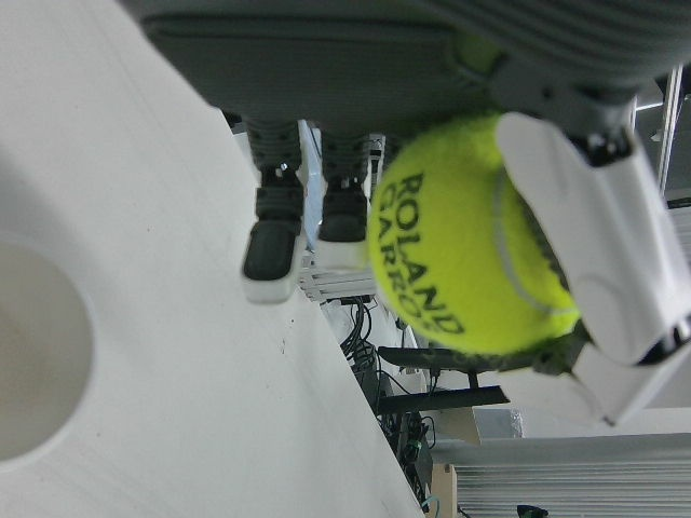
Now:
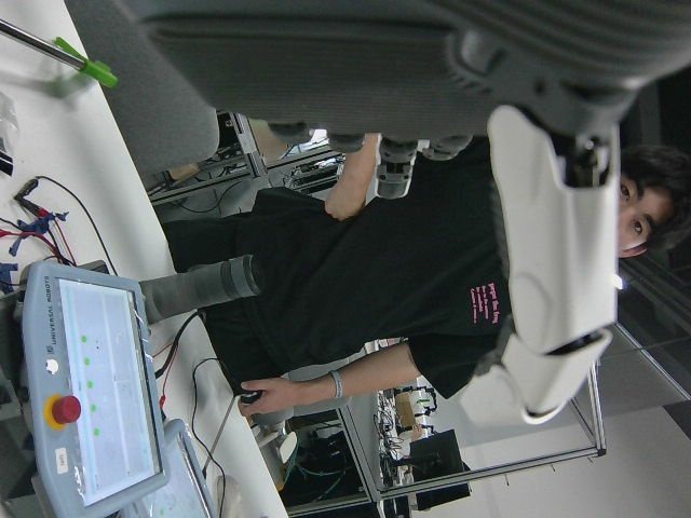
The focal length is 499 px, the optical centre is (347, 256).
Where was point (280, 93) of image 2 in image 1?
on the gripper
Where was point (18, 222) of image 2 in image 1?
out of view
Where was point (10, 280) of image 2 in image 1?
out of view
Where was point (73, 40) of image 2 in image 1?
out of view
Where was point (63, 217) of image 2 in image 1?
out of view
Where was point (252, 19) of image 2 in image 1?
on the gripper
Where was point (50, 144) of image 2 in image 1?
out of view
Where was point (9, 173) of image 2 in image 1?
out of view
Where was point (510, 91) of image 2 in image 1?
on the gripper
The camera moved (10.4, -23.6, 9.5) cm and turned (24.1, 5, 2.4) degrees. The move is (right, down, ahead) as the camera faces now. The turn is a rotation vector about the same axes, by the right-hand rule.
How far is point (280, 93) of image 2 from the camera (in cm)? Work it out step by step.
Same point in image 1: it moves with the camera, so can't triangulate
Depth ≈ 9.8 cm
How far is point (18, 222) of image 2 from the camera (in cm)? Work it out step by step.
Same point in image 1: out of view, so can't triangulate
Depth ≈ 69.9 cm
